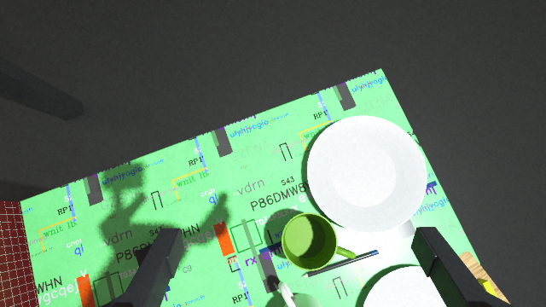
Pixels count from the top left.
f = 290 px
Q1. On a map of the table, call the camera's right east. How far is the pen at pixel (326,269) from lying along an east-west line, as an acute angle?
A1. 18 deg

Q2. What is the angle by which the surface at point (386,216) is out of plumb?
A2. 60 deg

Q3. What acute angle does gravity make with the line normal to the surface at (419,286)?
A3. 23 deg

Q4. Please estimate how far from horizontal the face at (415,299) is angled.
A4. 0 deg

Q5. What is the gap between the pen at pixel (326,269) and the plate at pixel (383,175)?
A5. 0.034 metres

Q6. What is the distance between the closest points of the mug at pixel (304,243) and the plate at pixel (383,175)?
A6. 0.011 metres

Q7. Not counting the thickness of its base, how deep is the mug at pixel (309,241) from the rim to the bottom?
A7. 0.075 metres

